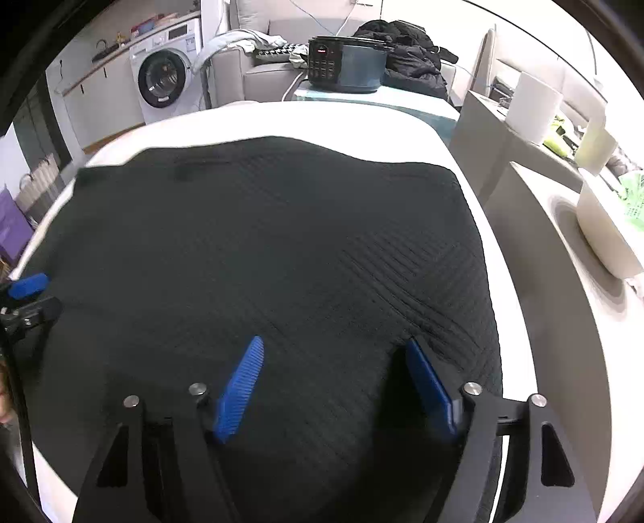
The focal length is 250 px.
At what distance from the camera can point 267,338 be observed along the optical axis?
12.7 cm

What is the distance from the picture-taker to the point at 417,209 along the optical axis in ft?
0.622

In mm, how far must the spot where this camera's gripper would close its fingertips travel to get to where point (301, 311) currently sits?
25

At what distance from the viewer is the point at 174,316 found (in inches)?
5.15

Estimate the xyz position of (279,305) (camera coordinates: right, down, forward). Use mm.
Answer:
(-29, 16, 139)

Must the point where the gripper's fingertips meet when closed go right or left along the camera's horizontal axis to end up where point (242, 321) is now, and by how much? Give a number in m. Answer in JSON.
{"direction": "left", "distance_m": 0.050}

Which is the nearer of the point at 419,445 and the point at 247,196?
the point at 419,445

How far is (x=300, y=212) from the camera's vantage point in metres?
0.183

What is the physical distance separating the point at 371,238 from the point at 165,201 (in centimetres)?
19.6

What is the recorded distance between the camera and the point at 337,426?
10.1 centimetres

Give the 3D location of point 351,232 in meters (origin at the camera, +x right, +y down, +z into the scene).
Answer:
(0.015, -0.031, 0.170)

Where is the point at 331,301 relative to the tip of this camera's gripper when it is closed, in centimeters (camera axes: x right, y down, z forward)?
(0.0, -2.3, 1.1)

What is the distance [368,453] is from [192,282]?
5.65 inches

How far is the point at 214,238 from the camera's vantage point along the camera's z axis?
16.9 centimetres

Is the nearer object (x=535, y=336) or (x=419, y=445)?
(x=419, y=445)

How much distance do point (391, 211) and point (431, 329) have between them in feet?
0.327

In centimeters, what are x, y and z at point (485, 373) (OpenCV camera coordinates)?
(8.8, 5.5, 11.3)

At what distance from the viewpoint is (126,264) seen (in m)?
0.152

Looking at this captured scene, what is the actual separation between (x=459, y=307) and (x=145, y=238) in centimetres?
24.4

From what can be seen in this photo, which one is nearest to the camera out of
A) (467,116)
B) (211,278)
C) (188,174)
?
(211,278)

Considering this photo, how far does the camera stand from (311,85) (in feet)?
2.502

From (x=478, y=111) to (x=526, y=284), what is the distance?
1.733ft

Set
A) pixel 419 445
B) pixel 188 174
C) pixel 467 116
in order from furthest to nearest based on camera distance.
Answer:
1. pixel 467 116
2. pixel 188 174
3. pixel 419 445

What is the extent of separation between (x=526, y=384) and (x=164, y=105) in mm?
2361

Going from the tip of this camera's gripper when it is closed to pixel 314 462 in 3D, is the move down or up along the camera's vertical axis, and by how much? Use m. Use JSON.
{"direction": "down", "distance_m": 0.047}

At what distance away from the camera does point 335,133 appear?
0.291 meters
